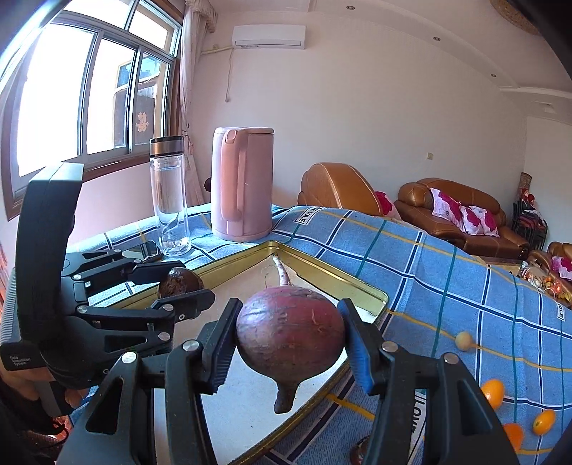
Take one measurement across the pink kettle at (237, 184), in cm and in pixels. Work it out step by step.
Physical span ≈ 12.3 cm
Endpoints: (211, 184), (272, 185)
Span in pixels = sqrt((272 - 211)^2 + (185 - 184)^2) = 61 px
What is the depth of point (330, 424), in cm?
13.9
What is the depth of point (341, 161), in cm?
231.6
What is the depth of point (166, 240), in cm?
36.2
